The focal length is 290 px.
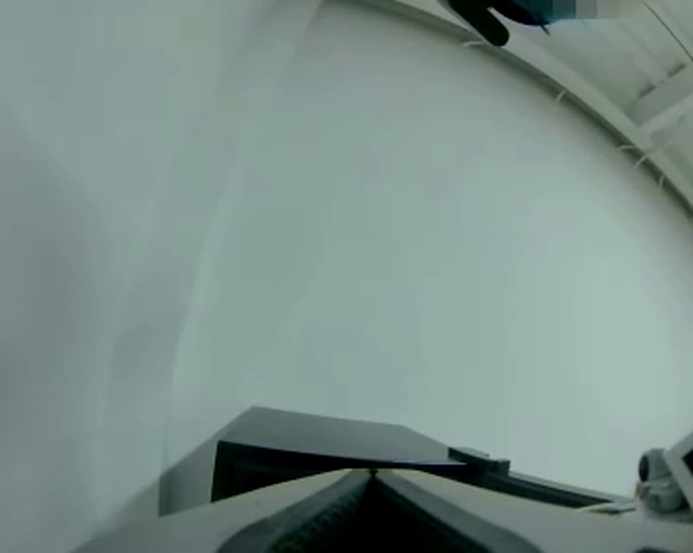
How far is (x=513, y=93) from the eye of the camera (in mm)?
1190

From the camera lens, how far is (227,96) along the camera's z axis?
0.772 m

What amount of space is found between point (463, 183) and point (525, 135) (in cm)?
53.4

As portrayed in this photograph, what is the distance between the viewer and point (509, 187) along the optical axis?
97.6 cm

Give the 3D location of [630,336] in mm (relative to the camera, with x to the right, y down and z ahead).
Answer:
(1296, 228, 963)

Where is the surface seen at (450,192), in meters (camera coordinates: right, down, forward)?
(0.326, -0.274, 0.892)

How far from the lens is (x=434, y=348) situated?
726 mm

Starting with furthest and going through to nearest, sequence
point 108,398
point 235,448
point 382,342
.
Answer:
point 382,342 → point 108,398 → point 235,448

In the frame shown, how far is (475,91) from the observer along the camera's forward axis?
1104 mm

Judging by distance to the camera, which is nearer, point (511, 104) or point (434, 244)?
point (434, 244)

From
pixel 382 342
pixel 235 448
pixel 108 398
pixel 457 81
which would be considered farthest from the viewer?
pixel 457 81

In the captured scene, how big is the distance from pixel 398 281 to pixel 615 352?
1042mm

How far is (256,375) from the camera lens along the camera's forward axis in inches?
23.59

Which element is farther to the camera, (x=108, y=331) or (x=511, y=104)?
(x=511, y=104)

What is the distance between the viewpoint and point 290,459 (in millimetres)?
275

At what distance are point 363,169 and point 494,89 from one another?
2.931 feet

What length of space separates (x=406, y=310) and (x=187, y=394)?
558 mm

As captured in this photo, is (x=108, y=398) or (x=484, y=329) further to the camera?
(x=484, y=329)

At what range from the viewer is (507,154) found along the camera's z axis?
3.380 feet

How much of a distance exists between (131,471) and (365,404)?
21.18 inches

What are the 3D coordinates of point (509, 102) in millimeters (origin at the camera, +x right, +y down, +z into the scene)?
(728, -826, 1152)

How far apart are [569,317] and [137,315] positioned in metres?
1.300

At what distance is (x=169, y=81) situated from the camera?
2.137 feet
